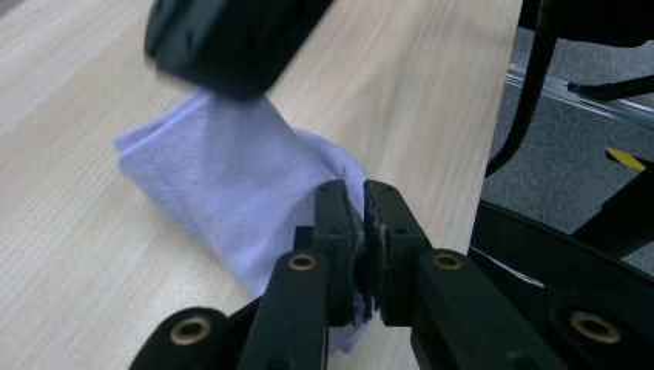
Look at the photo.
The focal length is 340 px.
pixel (227, 171) camera range (m): 0.09
closer one (pixel (198, 199), pixel (361, 87)): pixel (198, 199)
nearer the camera, pixel (340, 113) or pixel (600, 198): pixel (340, 113)
pixel (198, 199) distance from pixel (227, 171) (m): 0.01
pixel (424, 174) depth value (m): 0.15
lens-to-pixel (455, 16) distance (m): 0.21
